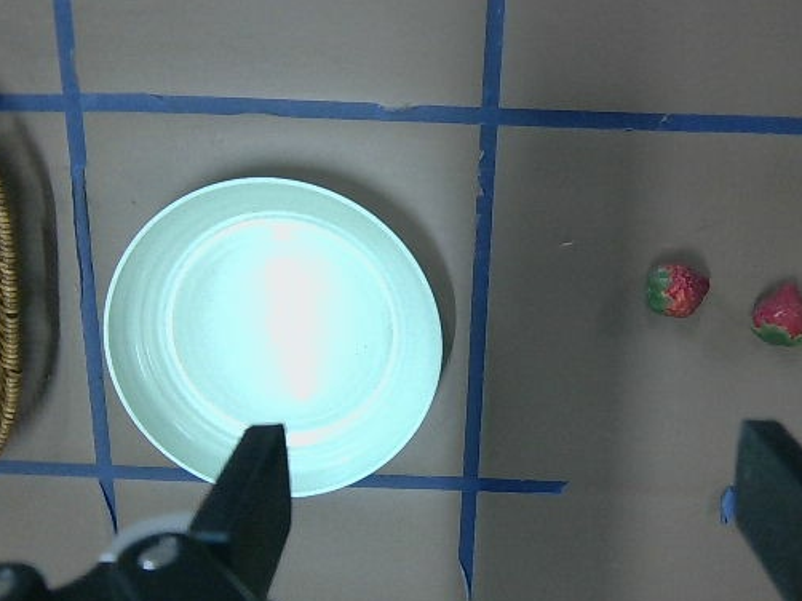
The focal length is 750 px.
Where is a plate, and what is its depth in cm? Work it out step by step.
Position in the image: (269, 304)
Edge pixels: (105, 303), (440, 364)
Size in pixels = √((440 - 105)² + (364 - 303)²) = 341 px
Real size ≈ 19.7 cm
Depth = focal length × real size / size in pixels = 750 × 19.7 / 341 = 43.3 cm
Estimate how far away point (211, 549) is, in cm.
10.8
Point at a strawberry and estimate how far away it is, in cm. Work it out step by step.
Position in the image: (676, 288)
Edge pixels: (647, 290), (706, 290)
Size in pixels = 706 - 647 = 59 px
Real size ≈ 3.4 cm
Depth = focal length × real size / size in pixels = 750 × 3.4 / 59 = 43.2 cm
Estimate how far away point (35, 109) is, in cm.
42.6
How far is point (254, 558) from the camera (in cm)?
12.1
